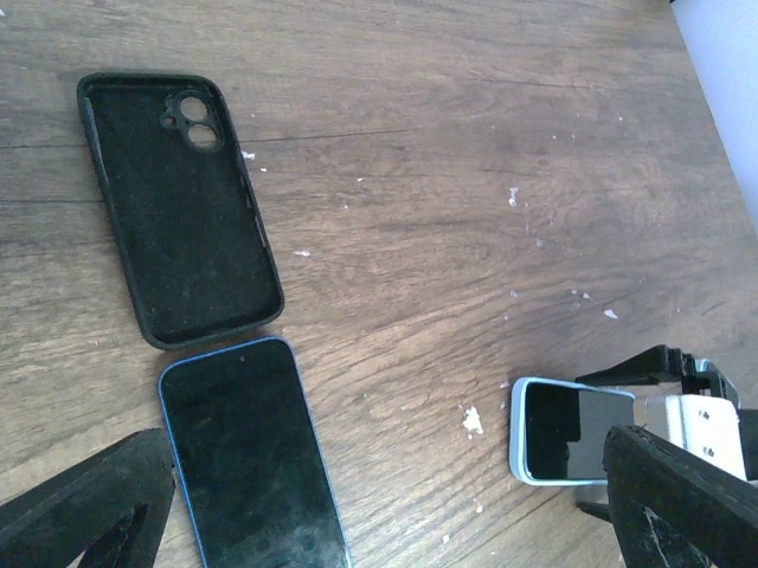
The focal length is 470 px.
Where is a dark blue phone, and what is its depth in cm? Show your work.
Position in the image: (256, 490)
Edges: (183, 486), (319, 449)
Span in the image = √((319 - 183)² + (486 - 449)²) = 141 px
Actual span ≈ 7.1 cm
Distance from the camera = focal length × actual span / span in the image = 470 × 7.1 / 141 = 23.7 cm
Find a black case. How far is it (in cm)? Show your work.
Position in the image: (180, 201)
Edges: (145, 74), (219, 337)
Span in the image = √((219 - 145)² + (337 - 74)²) = 273 px
Actual span ≈ 15.3 cm
Distance from the camera = focal length × actual span / span in the image = 470 × 15.3 / 273 = 26.3 cm
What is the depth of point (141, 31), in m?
0.270
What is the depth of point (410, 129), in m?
0.363
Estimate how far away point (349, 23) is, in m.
0.357
